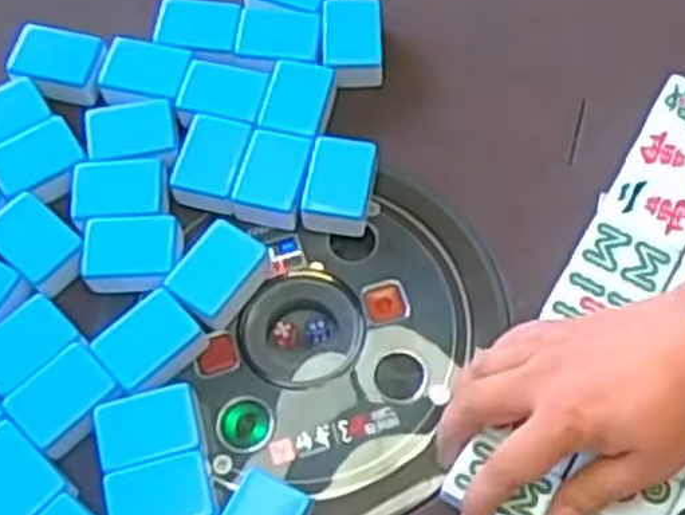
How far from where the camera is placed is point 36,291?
0.53 m

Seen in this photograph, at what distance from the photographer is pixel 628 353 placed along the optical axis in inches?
16.89

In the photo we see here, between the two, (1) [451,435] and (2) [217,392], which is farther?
(2) [217,392]

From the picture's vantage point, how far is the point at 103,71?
1.927 feet

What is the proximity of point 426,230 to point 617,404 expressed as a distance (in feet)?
0.59

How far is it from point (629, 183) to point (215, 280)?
24.6 centimetres

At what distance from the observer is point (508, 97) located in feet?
1.99

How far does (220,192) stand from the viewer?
1.814 ft

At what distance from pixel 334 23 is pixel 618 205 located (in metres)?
0.21

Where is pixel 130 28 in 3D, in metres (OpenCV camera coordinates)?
(-0.203, -0.219, 0.915)

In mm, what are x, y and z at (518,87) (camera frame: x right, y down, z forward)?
(114, -110, 609)

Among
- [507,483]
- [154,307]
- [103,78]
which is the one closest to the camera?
[507,483]

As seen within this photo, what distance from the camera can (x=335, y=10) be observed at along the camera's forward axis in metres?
0.60

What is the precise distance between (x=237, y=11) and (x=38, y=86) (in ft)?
0.43

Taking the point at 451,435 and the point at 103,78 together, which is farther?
the point at 103,78

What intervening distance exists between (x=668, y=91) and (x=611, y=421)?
23.8 centimetres

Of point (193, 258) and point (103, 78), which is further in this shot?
point (103, 78)

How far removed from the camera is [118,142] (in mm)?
567

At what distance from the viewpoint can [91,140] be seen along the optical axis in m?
0.57

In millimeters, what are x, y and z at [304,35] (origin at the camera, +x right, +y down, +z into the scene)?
(-23, -139, 595)

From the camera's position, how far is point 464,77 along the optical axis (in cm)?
61.4

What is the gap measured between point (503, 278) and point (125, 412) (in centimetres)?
22.5

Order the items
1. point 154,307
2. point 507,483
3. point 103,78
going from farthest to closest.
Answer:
point 103,78
point 154,307
point 507,483
